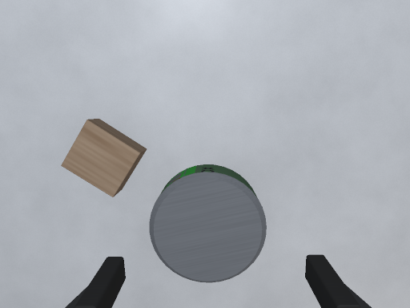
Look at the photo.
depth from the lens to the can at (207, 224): 18.5 centimetres
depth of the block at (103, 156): 19.3 centimetres
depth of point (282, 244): 22.4 centimetres
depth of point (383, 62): 19.8 centimetres
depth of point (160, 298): 23.5 centimetres
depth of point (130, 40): 20.0 centimetres
